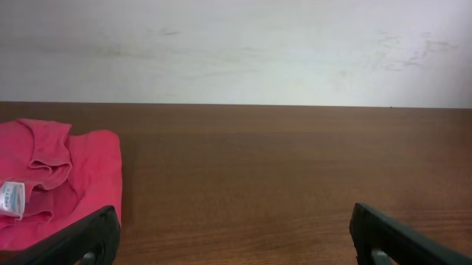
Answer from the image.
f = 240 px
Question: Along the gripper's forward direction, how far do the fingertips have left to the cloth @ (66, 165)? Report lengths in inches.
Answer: About 7.4in

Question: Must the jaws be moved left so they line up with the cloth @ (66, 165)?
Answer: Yes

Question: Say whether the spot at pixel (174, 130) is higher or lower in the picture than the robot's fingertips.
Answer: Higher

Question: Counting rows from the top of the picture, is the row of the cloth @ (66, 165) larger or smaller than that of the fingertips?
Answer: Smaller

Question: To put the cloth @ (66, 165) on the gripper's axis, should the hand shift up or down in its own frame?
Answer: Down

